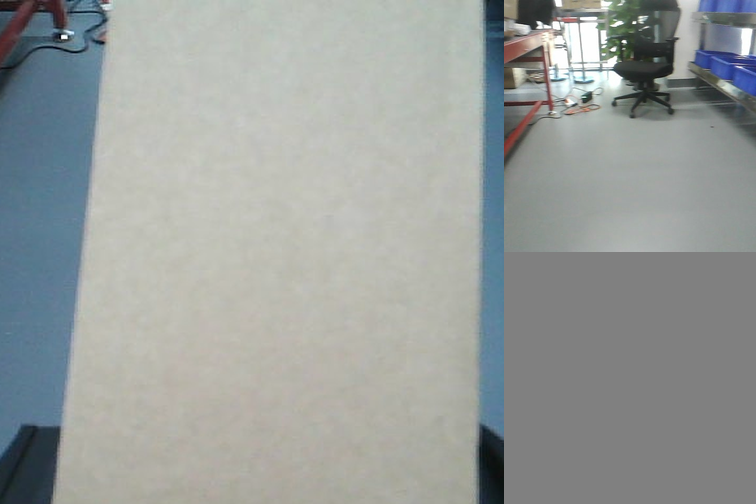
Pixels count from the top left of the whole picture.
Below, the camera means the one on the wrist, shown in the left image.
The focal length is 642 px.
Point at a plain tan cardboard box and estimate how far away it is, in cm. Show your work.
Position in the image: (279, 299)
Edges: (77, 309), (479, 315)
Span in the image = sqrt((479 - 77)**2 + (315 - 309)**2) = 402 px
Real span ~ 4.9 cm
Distance = focal length * real span / span in the image = 642 * 4.9 / 402 = 7.8 cm
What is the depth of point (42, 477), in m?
0.091
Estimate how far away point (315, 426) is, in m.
0.077
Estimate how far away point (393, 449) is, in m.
0.077
